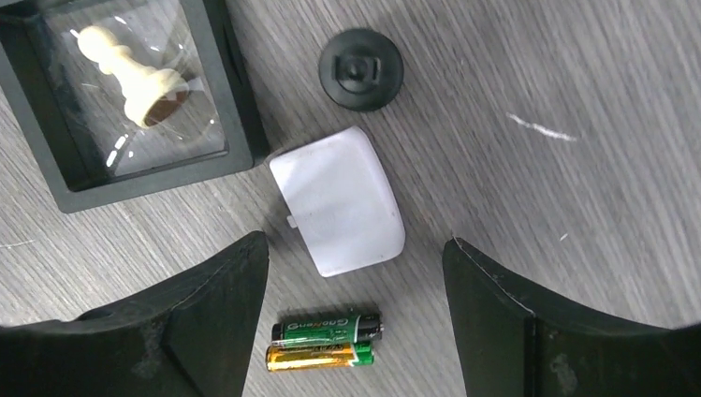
1. How far is the point at x=492, y=176 from where the picture was taken in centimetres?
14.3
2. Does the point at x=536, y=391 appear closer to the camera than the point at x=127, y=135 in this picture? Write 1 for yes and 0 for no.
1
3. For this image, determine the depth of the point at x=688, y=67. [centimetres]
12.9
4. What's the straight distance from the point at x=697, y=16 over to the point at x=696, y=300 in centimetres?
10.5
